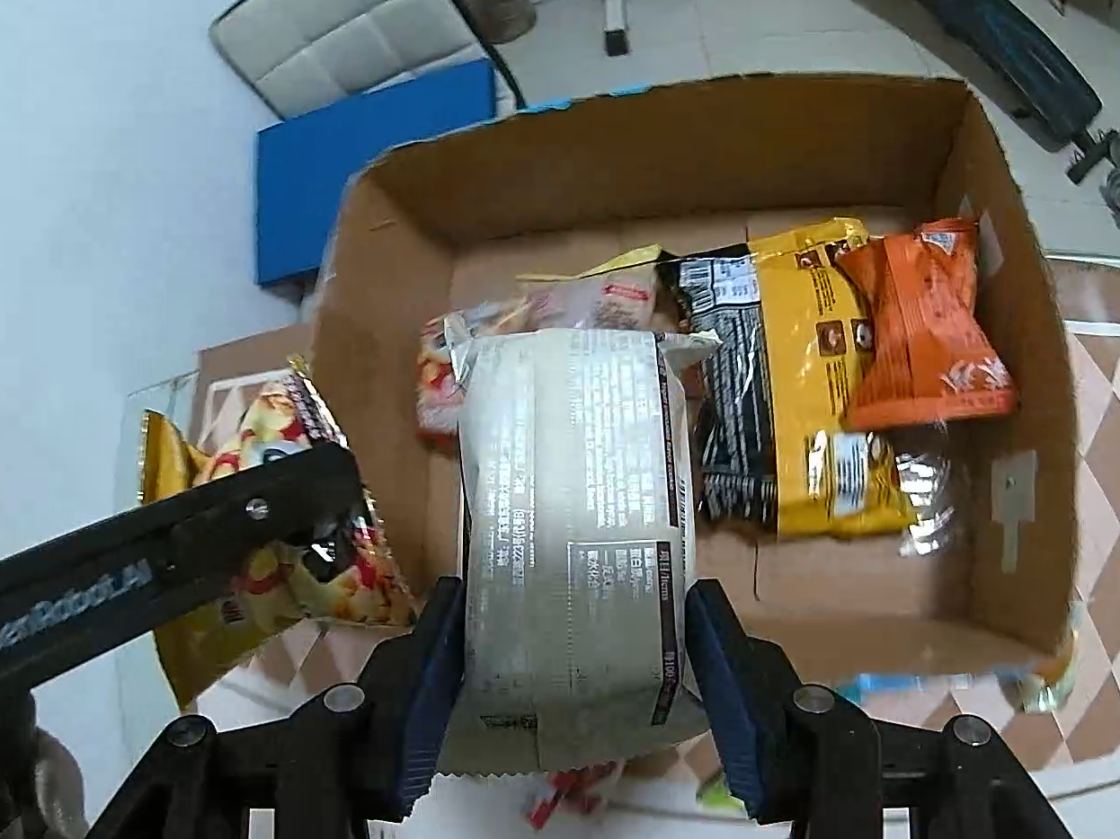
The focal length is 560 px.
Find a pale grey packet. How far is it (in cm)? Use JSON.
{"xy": [573, 532], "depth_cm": 11.6}
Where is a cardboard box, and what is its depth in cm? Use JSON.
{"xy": [1022, 343], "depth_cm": 18.4}
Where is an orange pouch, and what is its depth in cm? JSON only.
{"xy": [923, 343], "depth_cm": 20.8}
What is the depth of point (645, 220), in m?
0.334
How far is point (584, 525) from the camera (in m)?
0.116
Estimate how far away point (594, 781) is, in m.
0.297
